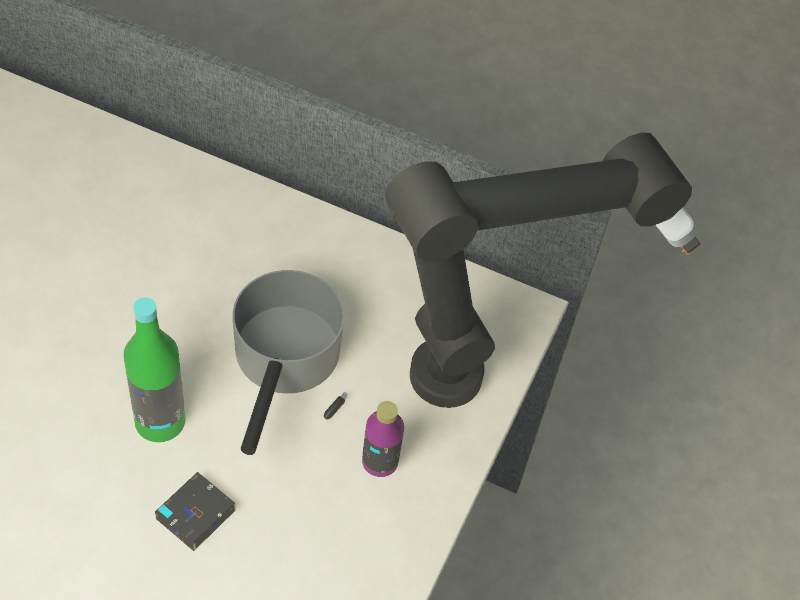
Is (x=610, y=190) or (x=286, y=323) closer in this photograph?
(x=610, y=190)

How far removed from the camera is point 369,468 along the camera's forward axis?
196.1 centimetres

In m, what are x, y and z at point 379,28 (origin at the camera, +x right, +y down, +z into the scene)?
(-0.058, -0.766, 3.729)

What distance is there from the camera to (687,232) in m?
1.91

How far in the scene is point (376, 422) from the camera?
1.88 m

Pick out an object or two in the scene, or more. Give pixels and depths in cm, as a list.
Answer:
- plug (335, 406): 202.0 cm
- box (195, 511): 188.5 cm

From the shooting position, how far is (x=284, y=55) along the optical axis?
3.64 metres

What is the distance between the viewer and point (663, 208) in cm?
179.0

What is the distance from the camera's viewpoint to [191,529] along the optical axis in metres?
1.87

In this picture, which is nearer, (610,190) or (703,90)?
(610,190)

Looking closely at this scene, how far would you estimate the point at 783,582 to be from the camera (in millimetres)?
2847

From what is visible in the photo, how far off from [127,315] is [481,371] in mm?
568

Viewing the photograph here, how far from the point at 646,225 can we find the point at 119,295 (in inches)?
33.57

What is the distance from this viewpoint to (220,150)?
2.44m

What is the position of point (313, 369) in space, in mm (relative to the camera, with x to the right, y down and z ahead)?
(-131, 105, 2002)

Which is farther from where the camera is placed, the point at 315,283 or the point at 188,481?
the point at 315,283

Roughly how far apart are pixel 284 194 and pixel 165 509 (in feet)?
2.07

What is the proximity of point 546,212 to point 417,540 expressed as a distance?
0.53m
